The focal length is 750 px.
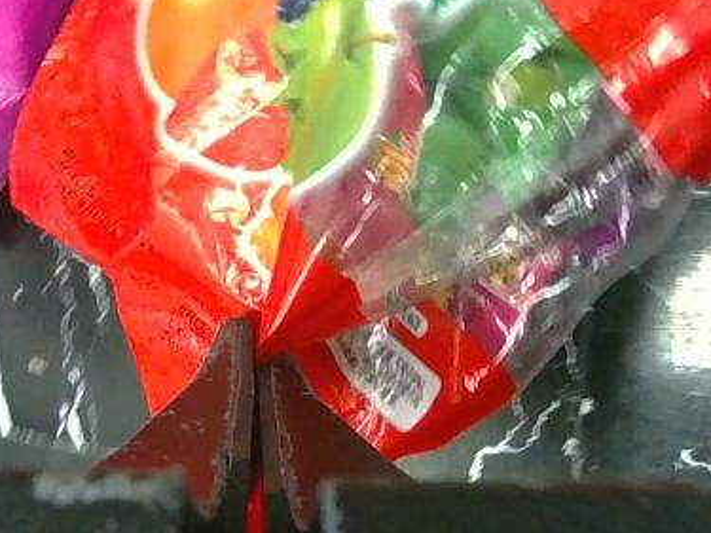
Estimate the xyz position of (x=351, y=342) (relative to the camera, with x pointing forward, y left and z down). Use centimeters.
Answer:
(12.9, 0.1, 1.3)

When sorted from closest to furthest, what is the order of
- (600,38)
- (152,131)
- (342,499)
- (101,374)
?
(342,499), (600,38), (152,131), (101,374)

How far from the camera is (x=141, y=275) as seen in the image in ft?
0.446

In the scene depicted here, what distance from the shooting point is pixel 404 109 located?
121mm

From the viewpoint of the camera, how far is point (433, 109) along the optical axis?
0.121 metres

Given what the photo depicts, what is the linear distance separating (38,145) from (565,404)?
0.458 ft

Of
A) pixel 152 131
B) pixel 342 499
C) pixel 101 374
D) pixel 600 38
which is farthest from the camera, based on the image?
pixel 101 374

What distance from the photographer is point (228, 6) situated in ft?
0.441

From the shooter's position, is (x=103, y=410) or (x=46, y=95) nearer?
(x=46, y=95)

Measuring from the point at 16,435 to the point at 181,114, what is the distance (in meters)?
0.174

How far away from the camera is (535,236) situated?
12.3 centimetres

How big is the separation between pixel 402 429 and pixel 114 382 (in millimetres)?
140

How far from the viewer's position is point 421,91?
12.1 centimetres

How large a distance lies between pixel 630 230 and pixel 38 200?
111mm

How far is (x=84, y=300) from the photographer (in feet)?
0.788

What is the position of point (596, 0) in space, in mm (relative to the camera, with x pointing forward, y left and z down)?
(116, -36, -40)

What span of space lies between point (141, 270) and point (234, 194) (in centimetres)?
2.4

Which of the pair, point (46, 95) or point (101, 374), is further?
point (101, 374)

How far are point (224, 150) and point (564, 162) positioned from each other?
57mm

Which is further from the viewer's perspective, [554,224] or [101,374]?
[101,374]

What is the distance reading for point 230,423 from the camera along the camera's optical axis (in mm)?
94

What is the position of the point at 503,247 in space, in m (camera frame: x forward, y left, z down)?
(0.122, -0.023, -0.003)

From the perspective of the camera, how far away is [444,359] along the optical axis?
0.129 metres
